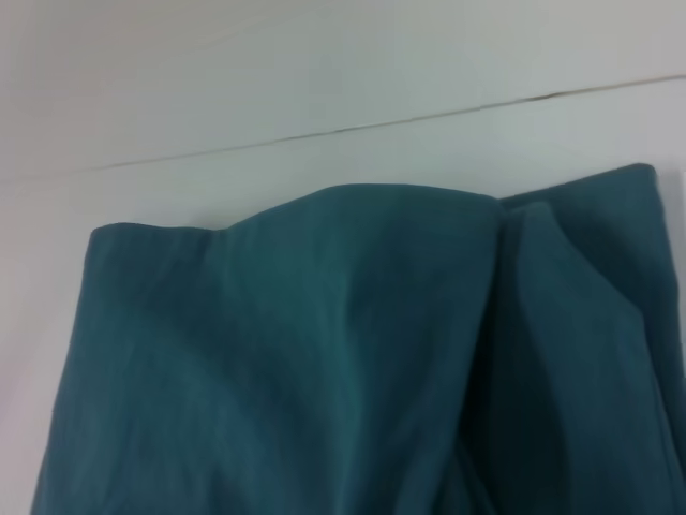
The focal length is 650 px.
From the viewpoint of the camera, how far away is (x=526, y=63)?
12.75 inches

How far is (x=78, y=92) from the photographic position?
52.4 centimetres

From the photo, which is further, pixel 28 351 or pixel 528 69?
pixel 28 351

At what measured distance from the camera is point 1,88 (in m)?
0.59

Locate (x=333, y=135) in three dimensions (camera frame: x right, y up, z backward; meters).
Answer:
(-0.009, 0.070, -0.364)

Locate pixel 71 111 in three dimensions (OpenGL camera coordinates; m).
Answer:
(-0.219, 0.117, -0.516)

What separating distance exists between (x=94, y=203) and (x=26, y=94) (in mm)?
197

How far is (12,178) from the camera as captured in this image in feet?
1.67

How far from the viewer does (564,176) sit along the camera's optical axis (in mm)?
284

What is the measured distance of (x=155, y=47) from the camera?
502 millimetres

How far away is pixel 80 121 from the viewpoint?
500mm

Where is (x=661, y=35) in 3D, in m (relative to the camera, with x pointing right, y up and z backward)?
(0.141, 0.101, -0.295)

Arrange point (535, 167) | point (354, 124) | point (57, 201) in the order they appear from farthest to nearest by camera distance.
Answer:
point (57, 201), point (354, 124), point (535, 167)

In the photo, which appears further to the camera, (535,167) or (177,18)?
(177,18)

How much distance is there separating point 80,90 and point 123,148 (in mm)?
106

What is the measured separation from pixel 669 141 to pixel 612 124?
25 mm

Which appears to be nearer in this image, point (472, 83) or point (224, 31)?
point (472, 83)

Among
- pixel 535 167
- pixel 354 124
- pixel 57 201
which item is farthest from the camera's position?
pixel 57 201

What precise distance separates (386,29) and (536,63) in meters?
0.10

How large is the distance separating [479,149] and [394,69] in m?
0.09

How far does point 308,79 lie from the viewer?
1.305 ft

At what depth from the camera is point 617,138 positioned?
28.0 centimetres

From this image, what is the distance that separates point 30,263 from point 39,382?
9.9 cm
